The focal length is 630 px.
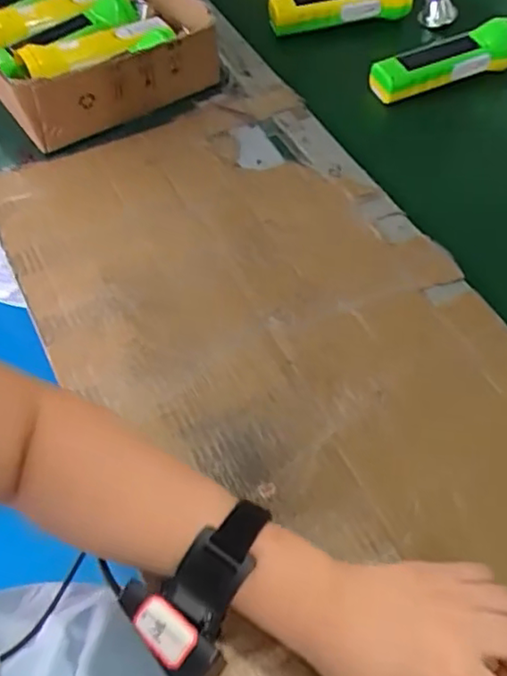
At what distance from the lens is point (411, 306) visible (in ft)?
1.70

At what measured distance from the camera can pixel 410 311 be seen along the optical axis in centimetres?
51.4

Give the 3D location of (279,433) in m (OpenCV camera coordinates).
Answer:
(0.019, 0.070, 0.453)

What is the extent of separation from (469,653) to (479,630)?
1.3 cm

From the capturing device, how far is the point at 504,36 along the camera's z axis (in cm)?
67.5

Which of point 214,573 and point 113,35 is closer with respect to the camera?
point 214,573

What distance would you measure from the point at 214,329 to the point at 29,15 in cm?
42.2

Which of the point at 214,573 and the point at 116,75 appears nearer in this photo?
the point at 214,573

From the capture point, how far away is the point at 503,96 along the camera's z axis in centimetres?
71.4

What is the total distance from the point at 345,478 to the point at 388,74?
1.401 ft

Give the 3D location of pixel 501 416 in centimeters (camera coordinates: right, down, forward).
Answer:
(18.1, 5.8, 45.8)

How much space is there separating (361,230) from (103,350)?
25.1 centimetres

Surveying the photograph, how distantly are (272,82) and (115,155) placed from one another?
191 millimetres

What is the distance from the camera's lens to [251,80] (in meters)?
0.68

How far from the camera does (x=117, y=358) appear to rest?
0.49 meters

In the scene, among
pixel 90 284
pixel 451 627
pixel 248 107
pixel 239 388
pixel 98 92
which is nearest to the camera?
pixel 451 627

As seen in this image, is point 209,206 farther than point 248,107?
No

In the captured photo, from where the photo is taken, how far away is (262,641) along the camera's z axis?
0.38 m

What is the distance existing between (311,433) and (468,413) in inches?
4.62

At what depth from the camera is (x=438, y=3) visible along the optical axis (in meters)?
0.74

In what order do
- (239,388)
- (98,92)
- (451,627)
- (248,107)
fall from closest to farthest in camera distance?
(451,627), (239,388), (98,92), (248,107)

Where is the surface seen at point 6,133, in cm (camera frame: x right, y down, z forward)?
(-24.9, -20.6, 64.0)

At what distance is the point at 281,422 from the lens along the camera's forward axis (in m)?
0.46
